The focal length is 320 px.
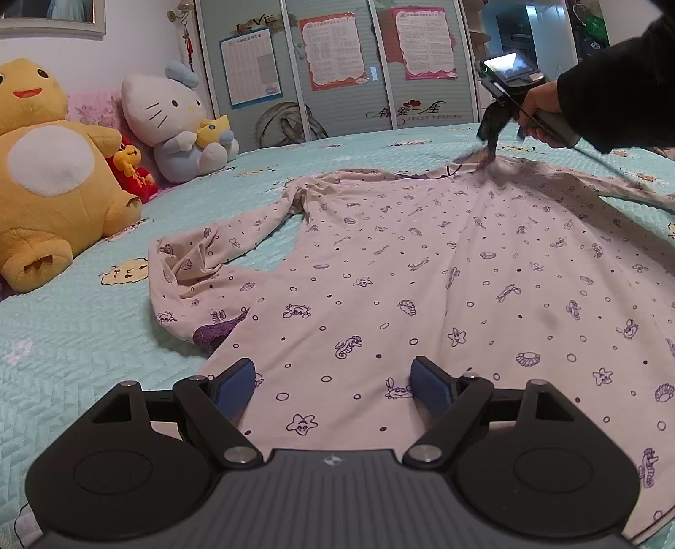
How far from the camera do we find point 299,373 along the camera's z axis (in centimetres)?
15.5

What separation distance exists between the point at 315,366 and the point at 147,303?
0.664 feet

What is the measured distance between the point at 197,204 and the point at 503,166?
1.930 ft

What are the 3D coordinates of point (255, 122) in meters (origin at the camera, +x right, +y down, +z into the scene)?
(-0.607, -1.306, 2.204)

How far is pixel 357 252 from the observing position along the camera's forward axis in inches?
10.54

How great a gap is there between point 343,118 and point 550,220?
2.290 m

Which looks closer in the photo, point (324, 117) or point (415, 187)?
point (415, 187)

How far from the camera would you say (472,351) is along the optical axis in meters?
0.147

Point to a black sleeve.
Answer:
(619, 85)

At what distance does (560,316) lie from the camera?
151mm

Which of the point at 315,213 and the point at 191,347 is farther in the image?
the point at 315,213

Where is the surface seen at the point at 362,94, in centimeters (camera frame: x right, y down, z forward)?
(23.5, -147.0, 208.1)

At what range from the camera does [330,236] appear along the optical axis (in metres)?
0.312

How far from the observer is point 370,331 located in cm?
17.7

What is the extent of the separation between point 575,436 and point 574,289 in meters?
0.161

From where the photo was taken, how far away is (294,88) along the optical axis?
206.0cm

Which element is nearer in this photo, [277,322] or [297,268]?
[277,322]

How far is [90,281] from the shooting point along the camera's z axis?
35.3 cm
